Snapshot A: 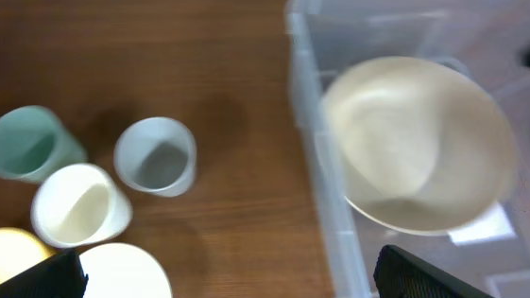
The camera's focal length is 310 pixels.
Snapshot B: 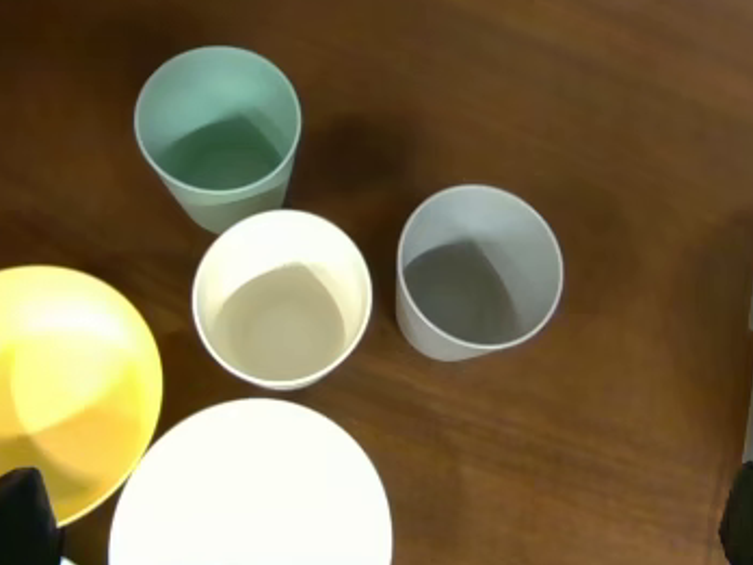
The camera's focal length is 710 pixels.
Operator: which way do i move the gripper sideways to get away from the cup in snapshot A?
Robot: Right.
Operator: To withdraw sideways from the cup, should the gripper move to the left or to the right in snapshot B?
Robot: Right.
